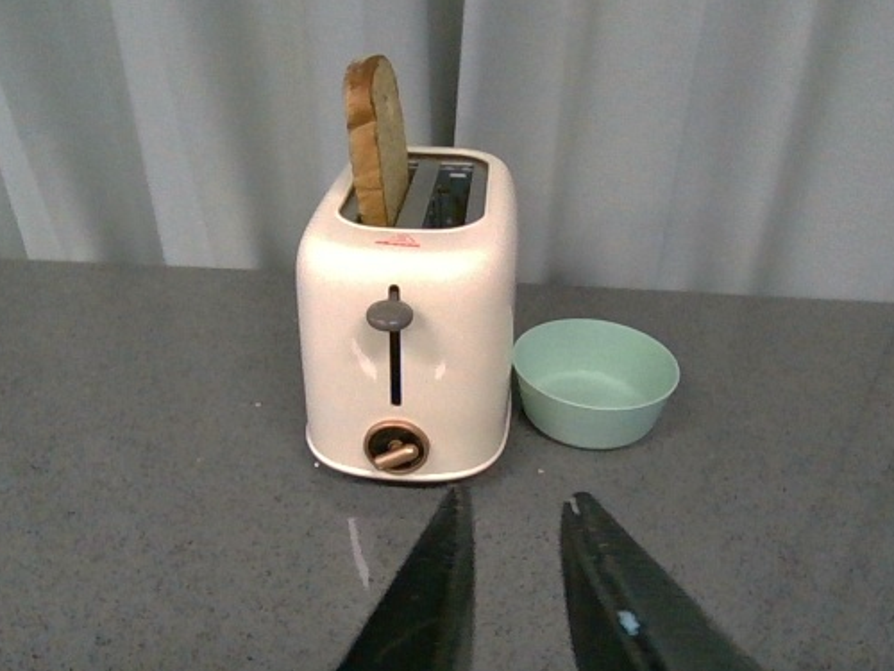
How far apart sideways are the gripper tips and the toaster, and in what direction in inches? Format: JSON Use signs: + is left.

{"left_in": 1.2}

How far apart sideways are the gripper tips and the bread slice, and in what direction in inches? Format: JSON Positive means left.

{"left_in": 1.9}

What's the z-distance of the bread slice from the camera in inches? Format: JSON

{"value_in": 17.0}

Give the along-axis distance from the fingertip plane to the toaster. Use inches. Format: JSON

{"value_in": 10.5}

